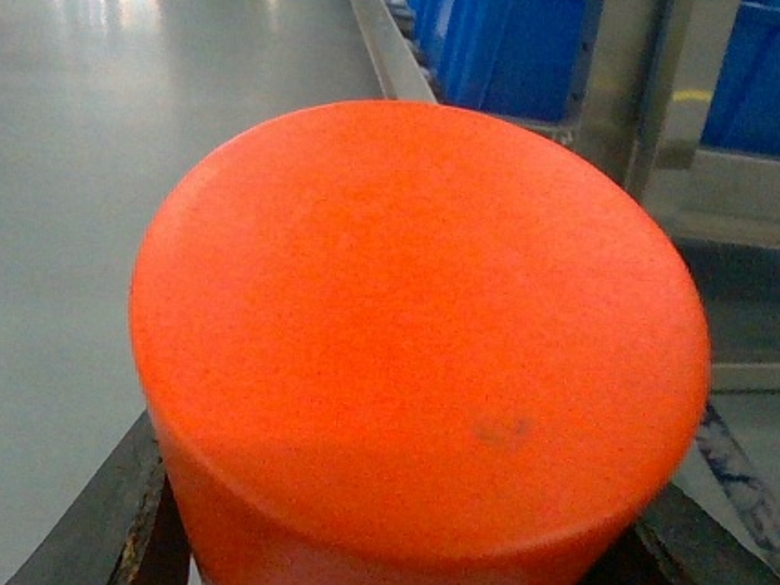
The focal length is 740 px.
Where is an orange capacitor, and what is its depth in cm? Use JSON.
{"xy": [419, 401], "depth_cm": 5.9}
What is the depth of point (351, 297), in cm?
6.2
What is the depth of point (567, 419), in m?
0.060
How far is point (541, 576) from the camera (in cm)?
6.2
